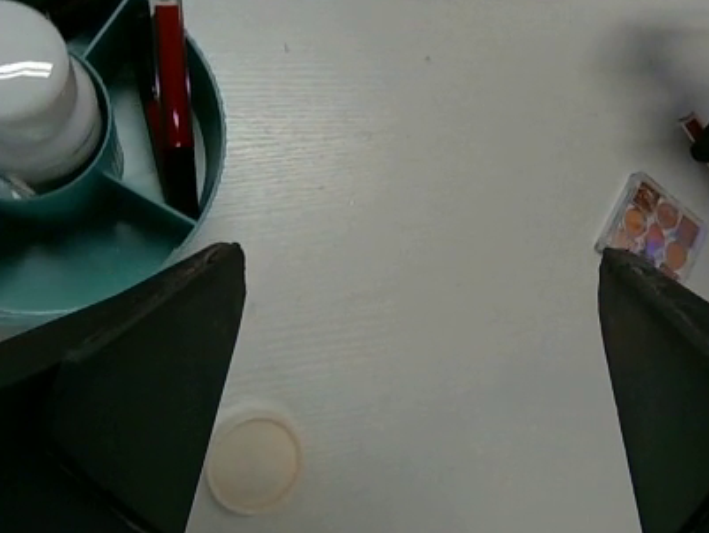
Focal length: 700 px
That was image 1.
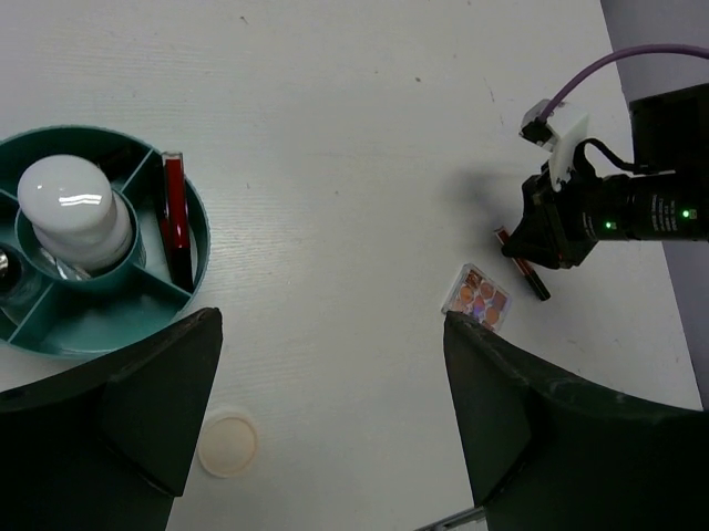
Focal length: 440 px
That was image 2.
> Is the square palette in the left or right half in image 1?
right
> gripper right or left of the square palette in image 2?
left
